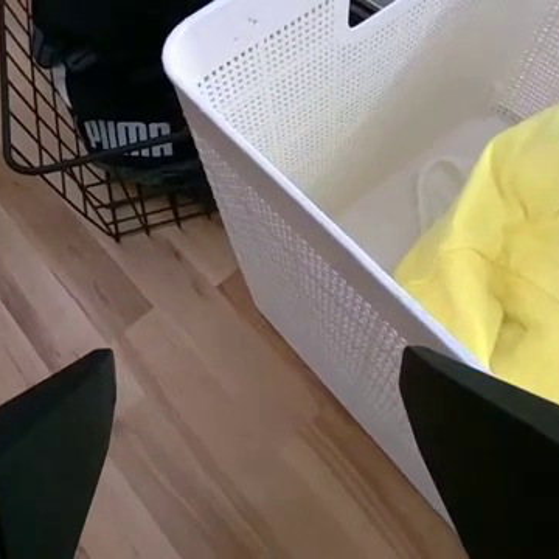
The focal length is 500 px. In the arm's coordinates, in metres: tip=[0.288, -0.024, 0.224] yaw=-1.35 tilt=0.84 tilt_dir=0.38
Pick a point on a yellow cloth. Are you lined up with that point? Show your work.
Yellow cloth: at (556, 269)
Going straight down, the gripper lands at: (298, 473)
Gap right in the image: about 0.130 m
Gap up in the image: about 0.080 m
Image right, in the arm's axes = (cos(yaw), sin(yaw)) = (cos(-1.35), sin(-1.35)) = (0.219, -0.976)
Image up, in the arm's axes = (-sin(yaw), cos(yaw)) = (0.976, 0.219)
Move = gap right * image right + gap up * image up = 0.130 * (0.219, -0.976) + 0.080 * (0.976, 0.219) = (0.107, -0.109) m
New position = tip + move = (0.288, -0.024) + (0.107, -0.109) = (0.395, -0.133) m
Length of the move = sqrt(0.107^2 + (-0.109)^2) = 0.153 m
Lined up (within 0.02 m)? 0.153 >= 0.02, so no
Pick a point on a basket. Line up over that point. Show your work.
Basket: at (328, 101)
Going straight down, the gripper lands at: (298, 473)
Gap right in the image: about 0.031 m
Gap up in the image: about 0.178 m
Image right, in the arm's axes = (cos(yaw), sin(yaw)) = (cos(-1.35), sin(-1.35)) = (0.219, -0.976)
Image up, in the arm's axes = (-sin(yaw), cos(yaw)) = (0.976, 0.219)
Move = gap right * image right + gap up * image up = 0.031 * (0.219, -0.976) + 0.178 * (0.976, 0.219) = (0.181, 0.009) m
New position = tip + move = (0.288, -0.024) + (0.181, 0.009) = (0.469, -0.015) m
Length of the move = sqrt(0.181^2 + 0.009^2) = 0.181 m
Lined up before the move (within 0.02 m)? 0.181 >= 0.02, so no
